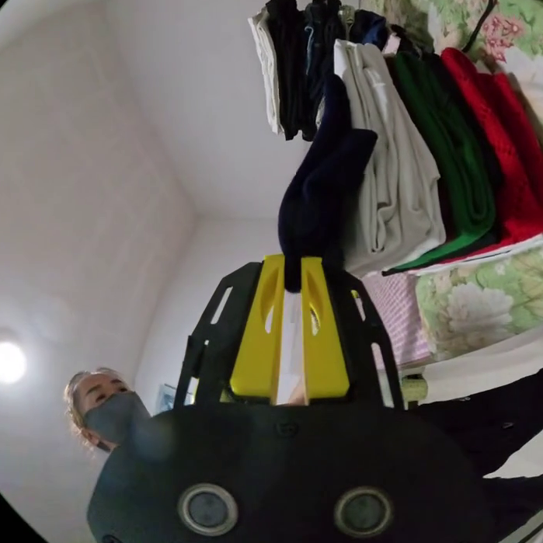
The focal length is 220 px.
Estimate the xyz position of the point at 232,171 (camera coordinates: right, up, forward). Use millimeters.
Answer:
(-438, 1067, 2203)

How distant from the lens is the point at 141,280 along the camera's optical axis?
238.0 centimetres

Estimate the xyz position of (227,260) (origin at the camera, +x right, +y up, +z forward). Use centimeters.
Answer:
(-54.2, 13.2, 269.8)

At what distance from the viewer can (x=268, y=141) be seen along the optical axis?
69.61 inches

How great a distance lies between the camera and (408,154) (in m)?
0.12

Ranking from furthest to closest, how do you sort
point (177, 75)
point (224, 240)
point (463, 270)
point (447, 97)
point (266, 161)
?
point (224, 240) > point (266, 161) > point (177, 75) > point (463, 270) > point (447, 97)

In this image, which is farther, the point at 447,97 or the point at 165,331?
the point at 165,331

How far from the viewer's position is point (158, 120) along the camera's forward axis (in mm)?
1717

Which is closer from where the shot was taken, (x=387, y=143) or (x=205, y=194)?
(x=387, y=143)

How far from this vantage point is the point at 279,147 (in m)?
1.80

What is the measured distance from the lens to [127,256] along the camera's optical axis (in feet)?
6.96

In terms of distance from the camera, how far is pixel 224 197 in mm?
2636

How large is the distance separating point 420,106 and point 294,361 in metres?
2.27

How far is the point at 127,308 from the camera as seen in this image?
224.2 cm

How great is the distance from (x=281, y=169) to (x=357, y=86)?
2093 millimetres

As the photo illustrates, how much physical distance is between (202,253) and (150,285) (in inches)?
30.93

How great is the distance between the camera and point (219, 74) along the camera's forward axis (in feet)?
4.11

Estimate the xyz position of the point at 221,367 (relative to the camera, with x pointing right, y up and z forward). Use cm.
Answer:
(-1.7, -3.1, 6.8)

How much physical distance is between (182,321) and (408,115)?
8.924 feet

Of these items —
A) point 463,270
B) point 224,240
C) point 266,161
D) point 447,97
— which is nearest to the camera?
point 447,97

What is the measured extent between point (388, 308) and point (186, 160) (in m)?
2.42

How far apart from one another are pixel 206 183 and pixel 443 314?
2658 mm

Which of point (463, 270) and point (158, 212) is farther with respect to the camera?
point (158, 212)
